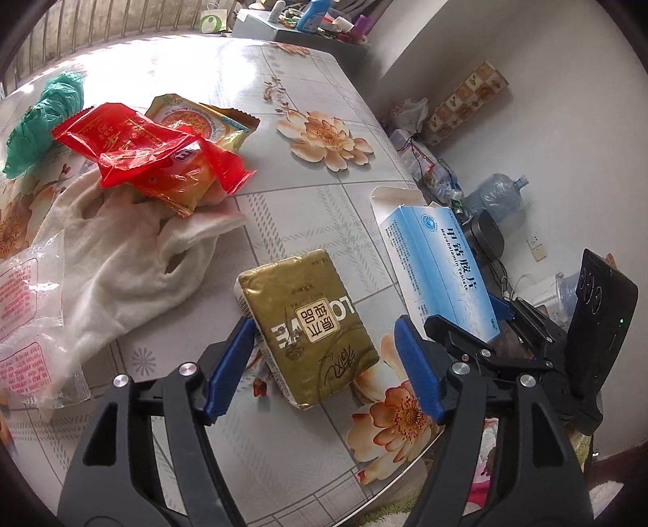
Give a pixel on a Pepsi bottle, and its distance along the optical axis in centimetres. Pepsi bottle not found.
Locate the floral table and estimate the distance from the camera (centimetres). column 284, row 203, 17.8 centimeters
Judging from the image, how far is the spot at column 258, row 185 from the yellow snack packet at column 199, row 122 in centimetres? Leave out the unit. 7.1
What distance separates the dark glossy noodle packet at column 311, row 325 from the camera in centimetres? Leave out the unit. Not in frame.
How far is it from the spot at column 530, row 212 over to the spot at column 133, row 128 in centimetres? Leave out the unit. 174.2
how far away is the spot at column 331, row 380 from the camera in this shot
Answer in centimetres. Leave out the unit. 11.0
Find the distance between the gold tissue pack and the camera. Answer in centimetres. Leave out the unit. 11.6
